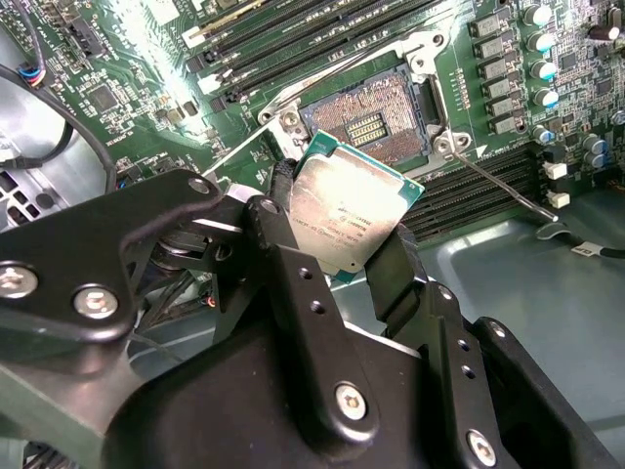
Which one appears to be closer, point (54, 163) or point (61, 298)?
point (61, 298)

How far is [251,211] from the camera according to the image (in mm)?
116

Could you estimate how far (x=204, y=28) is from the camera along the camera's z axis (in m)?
0.162

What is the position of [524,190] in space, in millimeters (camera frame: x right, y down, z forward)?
(127, -25, 228)

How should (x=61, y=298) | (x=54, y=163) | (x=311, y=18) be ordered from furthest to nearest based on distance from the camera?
1. (x=54, y=163)
2. (x=311, y=18)
3. (x=61, y=298)

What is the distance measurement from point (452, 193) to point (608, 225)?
3.28 inches

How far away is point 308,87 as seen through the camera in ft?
0.642

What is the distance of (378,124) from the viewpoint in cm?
20.8

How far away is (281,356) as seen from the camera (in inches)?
2.95

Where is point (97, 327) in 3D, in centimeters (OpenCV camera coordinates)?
(-3.3, 1.5, 6.0)

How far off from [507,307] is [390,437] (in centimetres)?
15.8

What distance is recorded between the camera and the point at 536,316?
7.44 inches

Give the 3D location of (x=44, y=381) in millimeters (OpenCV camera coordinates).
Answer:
(-40, 23, 58)

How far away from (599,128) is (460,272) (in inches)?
4.30

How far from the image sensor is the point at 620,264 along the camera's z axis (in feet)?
0.628

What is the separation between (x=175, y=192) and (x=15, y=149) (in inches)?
7.52

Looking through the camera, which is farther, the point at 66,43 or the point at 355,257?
the point at 66,43

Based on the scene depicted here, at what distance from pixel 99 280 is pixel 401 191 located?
10.6 centimetres

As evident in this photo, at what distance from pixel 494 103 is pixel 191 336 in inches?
9.82

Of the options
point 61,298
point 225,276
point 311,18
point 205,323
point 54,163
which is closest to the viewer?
point 61,298

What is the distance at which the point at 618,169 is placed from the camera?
0.225m

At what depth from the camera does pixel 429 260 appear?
24.6cm

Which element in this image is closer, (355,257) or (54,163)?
(355,257)
